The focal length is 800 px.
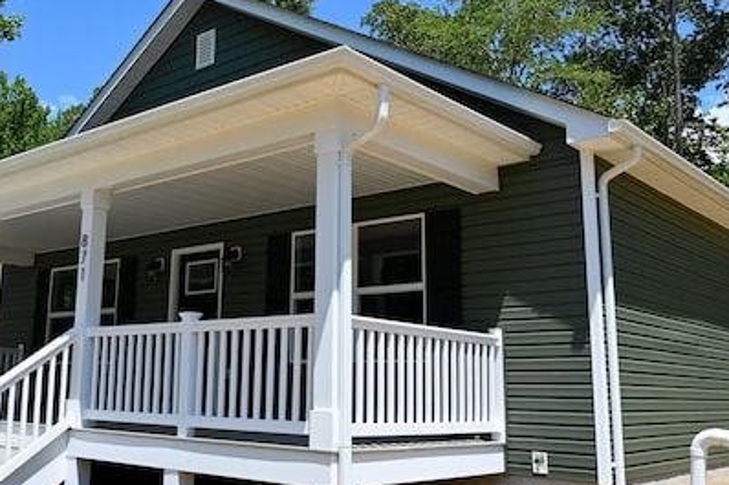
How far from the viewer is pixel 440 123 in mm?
6169

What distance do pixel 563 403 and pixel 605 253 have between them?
1.30 m

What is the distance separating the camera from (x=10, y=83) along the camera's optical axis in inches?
1069

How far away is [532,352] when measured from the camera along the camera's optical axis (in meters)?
7.03

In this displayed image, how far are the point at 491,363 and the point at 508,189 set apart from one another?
5.11ft

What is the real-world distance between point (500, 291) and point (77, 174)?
4.11 metres

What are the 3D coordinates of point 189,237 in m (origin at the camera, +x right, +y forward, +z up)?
(-2.21, 9.88, 0.07)

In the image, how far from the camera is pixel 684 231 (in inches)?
353

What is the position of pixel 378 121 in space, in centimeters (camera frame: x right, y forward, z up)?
(9, 535, 81)

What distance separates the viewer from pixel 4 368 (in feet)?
39.0

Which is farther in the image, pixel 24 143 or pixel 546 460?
pixel 24 143

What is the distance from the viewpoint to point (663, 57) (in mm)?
27686

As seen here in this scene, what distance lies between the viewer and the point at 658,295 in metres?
8.09

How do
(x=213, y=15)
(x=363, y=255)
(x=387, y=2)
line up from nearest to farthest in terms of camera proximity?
(x=363, y=255)
(x=213, y=15)
(x=387, y=2)

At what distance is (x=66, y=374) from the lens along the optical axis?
7.10 metres

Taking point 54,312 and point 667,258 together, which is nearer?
point 667,258

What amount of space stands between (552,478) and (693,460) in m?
1.12

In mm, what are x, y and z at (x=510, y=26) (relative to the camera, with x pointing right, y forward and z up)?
(5007, 28243, 7524)

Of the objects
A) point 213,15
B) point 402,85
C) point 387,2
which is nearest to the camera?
point 402,85

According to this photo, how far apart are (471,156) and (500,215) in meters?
0.67

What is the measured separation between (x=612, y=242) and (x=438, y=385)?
2145mm

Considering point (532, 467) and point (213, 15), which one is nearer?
point (532, 467)

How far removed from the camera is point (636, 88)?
90.0 ft
